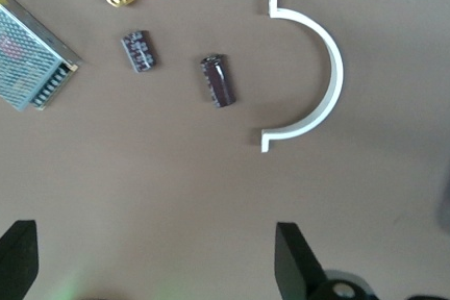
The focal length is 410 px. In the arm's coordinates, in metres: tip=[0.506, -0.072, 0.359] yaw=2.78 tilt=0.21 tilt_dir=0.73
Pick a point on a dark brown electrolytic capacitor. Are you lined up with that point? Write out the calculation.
Dark brown electrolytic capacitor: at (211, 65)
Spot straight below the gripper: (201, 63)
Offset right in the picture: about 0.013 m
Offset up in the picture: about -0.001 m
Picture right, in the arm's axes = (cos(yaw), sin(yaw)) = (cos(2.78), sin(2.78)) = (-0.935, 0.354)
Picture up, in the arm's axes = (-sin(yaw), cos(yaw)) = (-0.354, -0.935)
Move = offset right * picture right + offset up * picture up = 0.013 * (-0.935, 0.354) + (-0.001) * (-0.354, -0.935) = (-0.012, 0.006) m
New position = tip + move = (0.506, -0.072) + (-0.012, 0.006) = (0.494, -0.066) m
Distance to move = sqrt((-0.012)^2 + 0.006^2) = 0.013 m
Lined up (within 0.02 m)? 0.013 < 0.02, so yes
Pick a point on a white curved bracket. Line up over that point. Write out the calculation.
White curved bracket: at (301, 127)
Spot straight below the gripper: (201, 63)
Offset right in the picture: about 0.127 m
Offset up in the picture: about -0.080 m
Picture right, in the arm's axes = (cos(yaw), sin(yaw)) = (cos(2.78), sin(2.78)) = (-0.935, 0.354)
Picture up, in the arm's axes = (-sin(yaw), cos(yaw)) = (-0.354, -0.935)
Move = offset right * picture right + offset up * picture up = 0.127 * (-0.935, 0.354) + (-0.080) * (-0.354, -0.935) = (-0.090, 0.120) m
New position = tip + move = (0.506, -0.072) + (-0.090, 0.120) = (0.416, 0.048) m
Distance to move = sqrt((-0.090)^2 + 0.120^2) = 0.150 m
Lined up to begin with (within 0.02 m)? 0.150 >= 0.02, so no
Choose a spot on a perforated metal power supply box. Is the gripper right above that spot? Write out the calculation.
Perforated metal power supply box: at (7, 49)
Spot straight below the gripper: (201, 63)
Offset right in the picture: about -0.242 m
Offset up in the picture: about 0.020 m
Picture right, in the arm's axes = (cos(yaw), sin(yaw)) = (cos(2.78), sin(2.78)) = (-0.935, 0.354)
Picture up, in the arm's axes = (-sin(yaw), cos(yaw)) = (-0.354, -0.935)
Move = offset right * picture right + offset up * picture up = -0.242 * (-0.935, 0.354) + 0.020 * (-0.354, -0.935) = (0.219, -0.104) m
New position = tip + move = (0.506, -0.072) + (0.219, -0.104) = (0.725, -0.176) m
Distance to move = sqrt(0.219^2 + (-0.104)^2) = 0.242 m
Lined up (within 0.02 m)? 0.242 >= 0.02, so no
